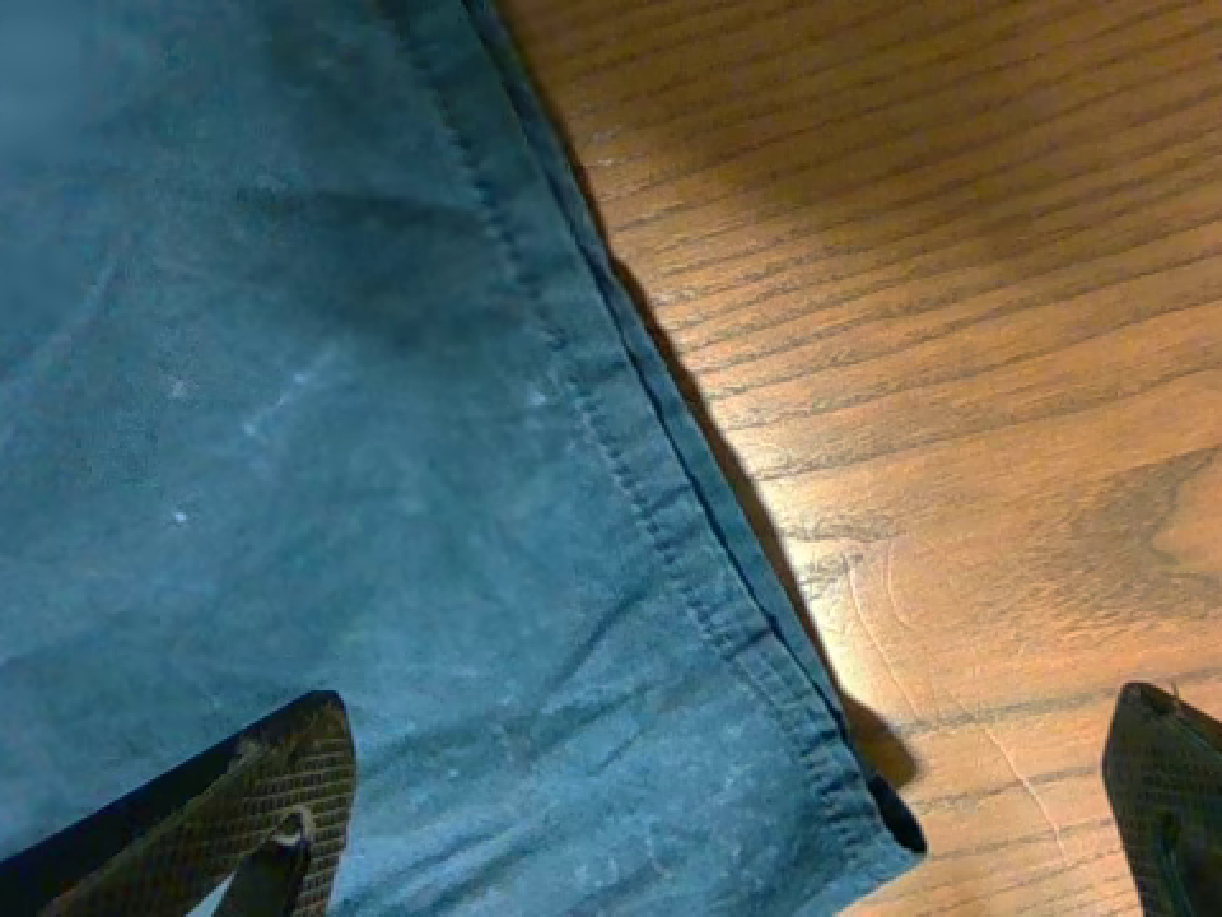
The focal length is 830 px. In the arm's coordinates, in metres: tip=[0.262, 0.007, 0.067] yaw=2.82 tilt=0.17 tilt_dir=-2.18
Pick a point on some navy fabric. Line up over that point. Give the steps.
Navy fabric: at (314, 462)
Going straight down, the gripper lands at: (705, 521)
Offset right in the image ≈ -0.079 m
Offset up in the image ≈ 0.014 m
Image right, in the arm's axes = (cos(yaw), sin(yaw)) = (cos(2.82), sin(2.82)) = (-0.949, 0.316)
Image up, in the arm's axes = (-sin(yaw), cos(yaw)) = (-0.316, -0.949)
Move = offset right × image right + offset up × image up = -0.079 × (-0.949, 0.316) + 0.014 × (-0.316, -0.949) = (0.071, -0.038) m
Target = tip + move = (0.262, 0.007) + (0.071, -0.038) = (0.333, -0.031) m
Distance to move = √(0.071² + (-0.038)²) = 0.081 m
Lined up to begin with (within 0.02 m)? 0.081 ≥ 0.02, so no
